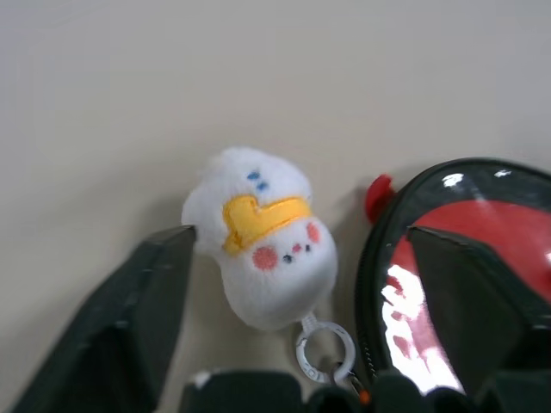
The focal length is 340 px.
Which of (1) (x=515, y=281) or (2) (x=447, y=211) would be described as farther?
(2) (x=447, y=211)

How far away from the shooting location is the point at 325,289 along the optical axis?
0.126 m

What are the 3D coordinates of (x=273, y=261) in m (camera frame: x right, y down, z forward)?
(-0.002, 0.019, 0.115)

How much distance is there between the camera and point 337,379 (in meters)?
0.124

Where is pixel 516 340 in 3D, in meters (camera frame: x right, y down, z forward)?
(0.044, 0.025, 0.063)

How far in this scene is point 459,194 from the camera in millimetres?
174

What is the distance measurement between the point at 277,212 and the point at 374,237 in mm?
48

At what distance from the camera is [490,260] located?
0.074m

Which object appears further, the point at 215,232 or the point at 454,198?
the point at 454,198

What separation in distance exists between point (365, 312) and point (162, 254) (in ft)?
0.272

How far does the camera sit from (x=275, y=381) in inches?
2.31

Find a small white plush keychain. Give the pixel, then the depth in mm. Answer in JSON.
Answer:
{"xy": [263, 246], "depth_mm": 116}

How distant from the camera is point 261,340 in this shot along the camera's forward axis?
0.136m

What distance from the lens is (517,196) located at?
18.1cm

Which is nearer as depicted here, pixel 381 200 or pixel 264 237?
pixel 264 237

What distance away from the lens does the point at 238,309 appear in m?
0.119

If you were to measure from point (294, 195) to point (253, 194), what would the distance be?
0.016m

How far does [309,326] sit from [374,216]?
64mm
